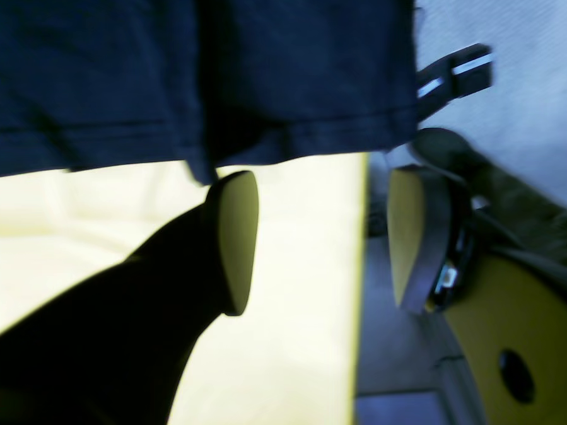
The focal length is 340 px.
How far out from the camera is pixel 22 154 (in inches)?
7.60

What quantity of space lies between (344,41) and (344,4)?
0.050ft

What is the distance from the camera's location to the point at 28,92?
6.87 inches

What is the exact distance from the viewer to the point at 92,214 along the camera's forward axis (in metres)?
0.218

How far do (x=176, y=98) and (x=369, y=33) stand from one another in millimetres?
97

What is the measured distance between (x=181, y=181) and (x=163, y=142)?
2.6 cm

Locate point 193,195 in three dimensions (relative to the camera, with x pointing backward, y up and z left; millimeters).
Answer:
(-211, 10, 52)

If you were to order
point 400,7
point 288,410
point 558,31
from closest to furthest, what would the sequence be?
point 400,7 → point 288,410 → point 558,31

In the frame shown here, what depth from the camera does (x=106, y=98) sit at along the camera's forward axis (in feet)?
0.581

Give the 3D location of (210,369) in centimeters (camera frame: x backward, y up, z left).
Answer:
(-31.8, -14.0, 6.4)

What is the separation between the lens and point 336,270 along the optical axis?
251mm

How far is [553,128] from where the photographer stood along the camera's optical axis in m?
0.844

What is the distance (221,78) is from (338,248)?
0.131 m

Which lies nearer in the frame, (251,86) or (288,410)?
(251,86)

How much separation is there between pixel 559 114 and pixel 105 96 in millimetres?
1069

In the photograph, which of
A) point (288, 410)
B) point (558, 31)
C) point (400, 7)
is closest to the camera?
point (400, 7)

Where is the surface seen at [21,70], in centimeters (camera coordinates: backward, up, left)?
(-17.0, 6.4, 11.7)

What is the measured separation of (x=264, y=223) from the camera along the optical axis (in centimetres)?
22.4

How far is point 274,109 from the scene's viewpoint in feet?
0.546

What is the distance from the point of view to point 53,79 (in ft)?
0.566

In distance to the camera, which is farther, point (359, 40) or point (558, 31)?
point (558, 31)

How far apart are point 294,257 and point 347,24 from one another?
5.84 inches
